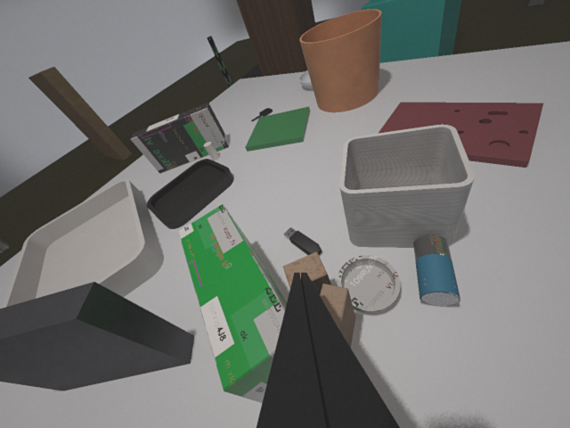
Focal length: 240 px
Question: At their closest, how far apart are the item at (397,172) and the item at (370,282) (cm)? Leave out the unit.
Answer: 1.6

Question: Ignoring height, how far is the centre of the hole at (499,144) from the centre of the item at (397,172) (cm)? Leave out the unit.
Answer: 14.0

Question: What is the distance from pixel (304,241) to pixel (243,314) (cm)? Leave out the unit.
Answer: 12.1

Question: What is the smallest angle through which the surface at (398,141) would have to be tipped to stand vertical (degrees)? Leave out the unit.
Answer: 0

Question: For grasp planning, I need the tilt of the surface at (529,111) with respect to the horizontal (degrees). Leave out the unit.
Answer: 0

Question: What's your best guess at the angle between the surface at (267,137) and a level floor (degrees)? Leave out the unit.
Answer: 0

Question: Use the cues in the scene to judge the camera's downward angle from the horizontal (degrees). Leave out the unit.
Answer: 44

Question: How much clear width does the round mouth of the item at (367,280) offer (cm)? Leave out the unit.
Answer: 4.4

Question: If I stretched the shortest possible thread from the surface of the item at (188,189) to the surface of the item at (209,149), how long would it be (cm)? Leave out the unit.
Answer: 1.6

